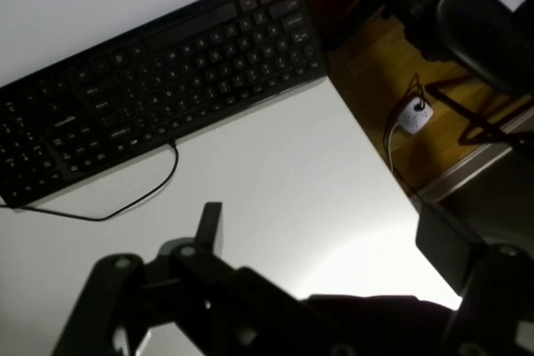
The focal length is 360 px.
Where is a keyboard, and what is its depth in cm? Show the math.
Location: (224, 53)
Endpoints: (118, 36), (164, 144)
Size in the image = √((164 − 118)² + (144 − 36)²) = 117 px
Actual size ≈ 13.3 cm
Depth = focal length × actual size / size in the image = 360 × 13.3 / 117 = 40.9 cm
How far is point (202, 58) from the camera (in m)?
0.421
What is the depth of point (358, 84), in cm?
116.5
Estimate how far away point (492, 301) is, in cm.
8.5
